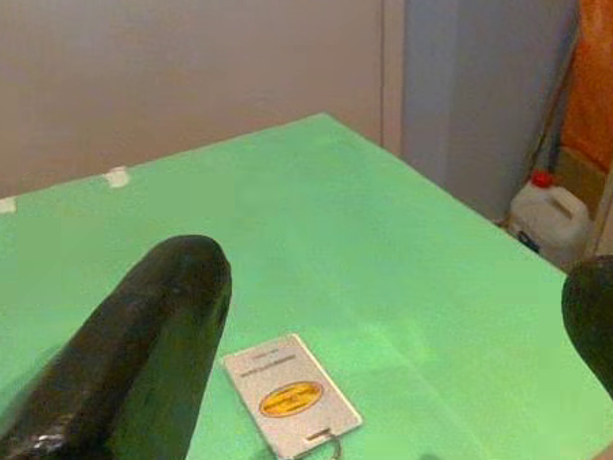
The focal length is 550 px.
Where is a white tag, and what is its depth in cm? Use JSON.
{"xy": [289, 398], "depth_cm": 29.6}
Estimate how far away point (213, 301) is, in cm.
9.1
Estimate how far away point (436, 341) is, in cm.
33.6
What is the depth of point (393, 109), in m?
0.949
